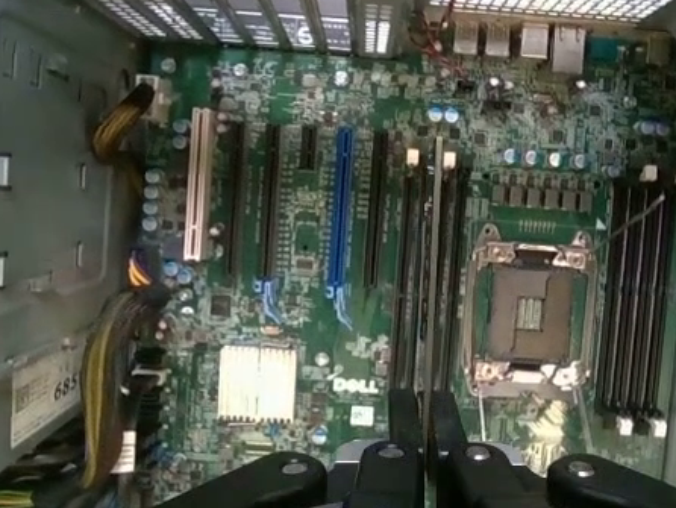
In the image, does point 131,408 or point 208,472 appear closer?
point 131,408

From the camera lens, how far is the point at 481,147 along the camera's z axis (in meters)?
0.341

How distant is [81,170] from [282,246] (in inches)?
4.50

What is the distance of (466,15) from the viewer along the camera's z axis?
0.297 metres

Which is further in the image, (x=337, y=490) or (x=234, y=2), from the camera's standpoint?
(x=234, y=2)

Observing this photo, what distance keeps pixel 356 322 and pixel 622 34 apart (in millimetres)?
222

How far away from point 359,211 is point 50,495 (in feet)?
0.721

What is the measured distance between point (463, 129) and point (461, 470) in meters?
0.266

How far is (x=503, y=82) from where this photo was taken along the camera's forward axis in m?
0.335

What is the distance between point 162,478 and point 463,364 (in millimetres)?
191

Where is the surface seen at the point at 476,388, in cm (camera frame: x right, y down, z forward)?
(8.2, 8.0, 35.2)

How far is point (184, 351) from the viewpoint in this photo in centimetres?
35.9

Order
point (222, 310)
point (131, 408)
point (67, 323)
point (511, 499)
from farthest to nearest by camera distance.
point (222, 310), point (131, 408), point (67, 323), point (511, 499)

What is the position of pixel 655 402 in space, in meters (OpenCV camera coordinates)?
(0.191, 0.089, 0.349)

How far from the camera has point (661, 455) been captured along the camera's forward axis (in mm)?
354

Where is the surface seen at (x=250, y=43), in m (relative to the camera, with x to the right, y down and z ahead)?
(-0.049, -0.119, 0.335)

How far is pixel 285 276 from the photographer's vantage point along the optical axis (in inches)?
13.88

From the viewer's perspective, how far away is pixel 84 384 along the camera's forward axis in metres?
0.283

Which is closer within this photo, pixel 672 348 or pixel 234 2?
pixel 234 2

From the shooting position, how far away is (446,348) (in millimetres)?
351

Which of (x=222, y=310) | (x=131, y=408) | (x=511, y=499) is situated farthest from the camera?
(x=222, y=310)

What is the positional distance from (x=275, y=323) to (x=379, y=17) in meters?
0.181

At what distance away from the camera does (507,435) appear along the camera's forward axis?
0.356 metres
